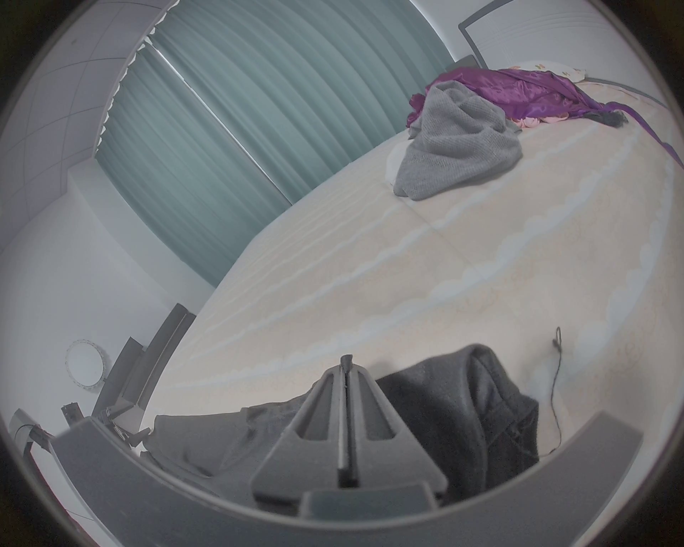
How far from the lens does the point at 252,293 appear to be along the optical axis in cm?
37.8

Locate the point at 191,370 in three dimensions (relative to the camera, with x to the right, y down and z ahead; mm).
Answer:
(-335, 217, 311)

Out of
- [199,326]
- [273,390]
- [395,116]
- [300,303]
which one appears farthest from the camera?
[395,116]

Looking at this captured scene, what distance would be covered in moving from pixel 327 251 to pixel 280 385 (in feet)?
0.629

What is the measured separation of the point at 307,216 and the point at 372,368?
54.4cm

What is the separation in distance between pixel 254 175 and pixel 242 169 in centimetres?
12.0

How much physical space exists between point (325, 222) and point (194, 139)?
1729mm

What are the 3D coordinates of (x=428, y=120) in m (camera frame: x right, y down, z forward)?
(0.109, -0.192, 0.176)

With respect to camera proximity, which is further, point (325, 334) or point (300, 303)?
point (300, 303)

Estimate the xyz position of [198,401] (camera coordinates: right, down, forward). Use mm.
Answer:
(-224, 201, 207)

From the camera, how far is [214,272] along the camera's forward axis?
1994 mm

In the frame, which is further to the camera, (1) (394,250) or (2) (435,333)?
(1) (394,250)

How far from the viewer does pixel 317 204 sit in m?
0.614

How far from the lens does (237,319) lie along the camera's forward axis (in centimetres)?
33.0

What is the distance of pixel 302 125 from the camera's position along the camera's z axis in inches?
43.22

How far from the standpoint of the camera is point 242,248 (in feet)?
5.822

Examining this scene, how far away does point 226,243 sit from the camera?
1.736 meters

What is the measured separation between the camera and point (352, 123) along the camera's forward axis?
108.7 centimetres

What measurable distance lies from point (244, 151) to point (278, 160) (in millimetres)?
304

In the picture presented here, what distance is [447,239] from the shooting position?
144 mm

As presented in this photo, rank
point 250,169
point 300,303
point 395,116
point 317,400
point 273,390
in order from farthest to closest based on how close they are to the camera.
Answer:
point 250,169 > point 395,116 > point 300,303 > point 273,390 > point 317,400

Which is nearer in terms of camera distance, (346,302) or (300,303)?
(346,302)

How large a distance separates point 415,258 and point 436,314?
0.061m
